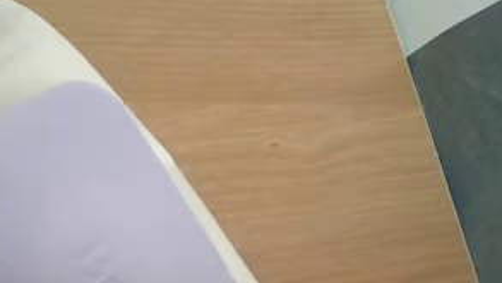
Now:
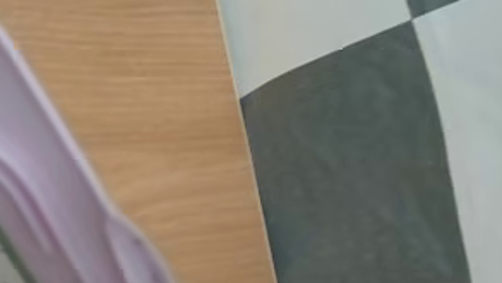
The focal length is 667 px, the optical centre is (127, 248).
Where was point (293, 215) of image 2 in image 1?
[471, 155]
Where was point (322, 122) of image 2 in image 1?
[495, 65]
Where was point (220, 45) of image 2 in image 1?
[384, 11]
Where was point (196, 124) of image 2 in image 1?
[372, 80]
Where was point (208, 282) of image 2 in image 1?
[399, 217]
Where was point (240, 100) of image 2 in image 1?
[407, 58]
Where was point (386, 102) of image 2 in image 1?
out of view
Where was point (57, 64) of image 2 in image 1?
[255, 32]
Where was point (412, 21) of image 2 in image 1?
out of view
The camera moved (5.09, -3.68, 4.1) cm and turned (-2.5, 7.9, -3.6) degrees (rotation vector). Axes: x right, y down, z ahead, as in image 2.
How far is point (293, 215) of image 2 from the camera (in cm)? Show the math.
Match in image 1: (471, 155)
Lens distortion: small
Without the rotation = (471, 155) rotated by (2.5, -7.9, 3.6) degrees = (369, 149)
Parallax in x = 369 − 293 = 76 px
Pixels from centre = 369 − 127 = 242 px
Depth = (focal length × move right − pixels from centre × move ahead) ÷ parallax = (667 × 5.09 − 242 × 4.1) ÷ 76 = (3395.03 − 992.2) ÷ 76 = 2402.83 ÷ 76 = 31.6 cm
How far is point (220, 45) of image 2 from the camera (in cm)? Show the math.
Match in image 1: (384, 11)
Lens distortion: small
Without the rotation = (384, 11) rotated by (2.5, -7.9, 3.6) degrees = (301, 2)
Parallax in x = 301 − 220 = 81 px
Pixels from centre = 301 − 127 = 174 px
Depth = (focal length × move right − pixels from centre × move ahead) ÷ parallax = (667 × 5.09 − 174 × 4.1) ÷ 81 = (3395.03 − 713.4) ÷ 81 = 2681.63 ÷ 81 = 33.1 cm
